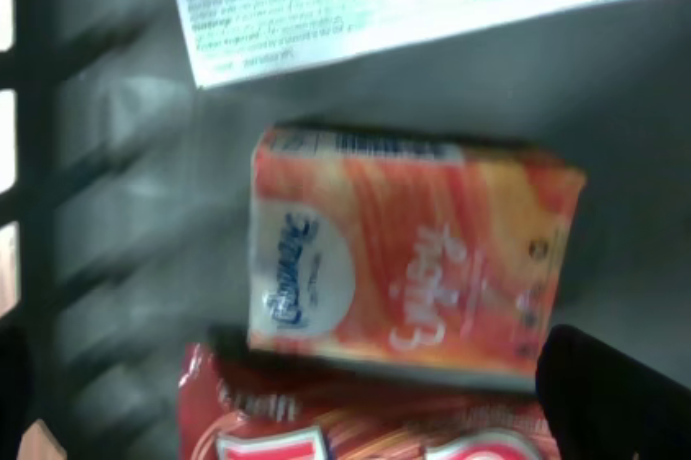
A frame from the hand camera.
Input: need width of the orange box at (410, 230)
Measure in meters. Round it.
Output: Something like 0.07 meters.
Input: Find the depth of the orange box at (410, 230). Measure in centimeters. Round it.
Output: Looks like 12 centimeters.
